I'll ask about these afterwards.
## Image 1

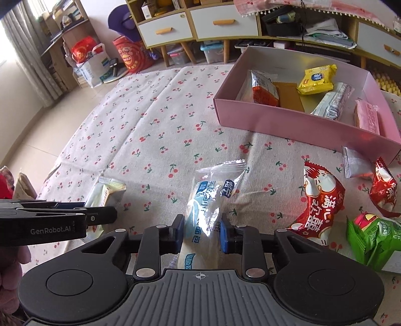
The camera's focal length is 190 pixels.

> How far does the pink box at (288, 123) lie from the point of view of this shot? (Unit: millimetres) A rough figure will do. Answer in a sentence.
That's 189 mm.
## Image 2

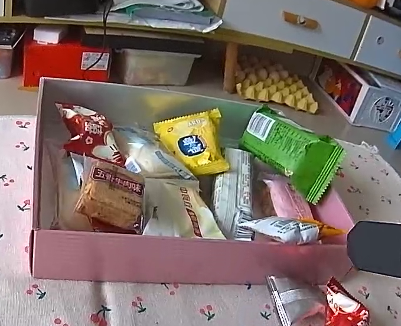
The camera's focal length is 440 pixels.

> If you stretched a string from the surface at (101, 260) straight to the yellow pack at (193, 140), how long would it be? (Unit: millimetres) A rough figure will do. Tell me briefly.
Approximately 157 mm.
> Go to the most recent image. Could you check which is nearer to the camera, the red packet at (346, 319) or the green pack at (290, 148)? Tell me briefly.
The red packet, by the look of it.
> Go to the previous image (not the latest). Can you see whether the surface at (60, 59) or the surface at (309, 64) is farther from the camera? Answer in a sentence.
The surface at (60, 59) is more distant.
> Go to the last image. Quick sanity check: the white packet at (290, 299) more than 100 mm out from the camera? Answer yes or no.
yes
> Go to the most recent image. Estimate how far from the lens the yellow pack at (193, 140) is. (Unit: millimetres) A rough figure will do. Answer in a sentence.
The camera is 383 mm from the yellow pack at (193, 140).
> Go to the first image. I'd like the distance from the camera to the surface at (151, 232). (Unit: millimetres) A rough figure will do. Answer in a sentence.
The depth is 85 mm.
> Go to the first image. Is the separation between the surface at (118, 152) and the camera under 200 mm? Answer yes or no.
no
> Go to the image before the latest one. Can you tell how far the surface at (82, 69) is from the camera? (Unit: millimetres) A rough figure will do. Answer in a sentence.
It's 1257 mm away.
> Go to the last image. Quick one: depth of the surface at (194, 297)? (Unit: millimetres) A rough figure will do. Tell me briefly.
Roughly 289 mm.
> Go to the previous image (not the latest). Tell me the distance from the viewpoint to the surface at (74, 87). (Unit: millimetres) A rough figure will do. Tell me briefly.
Close to 1755 mm.
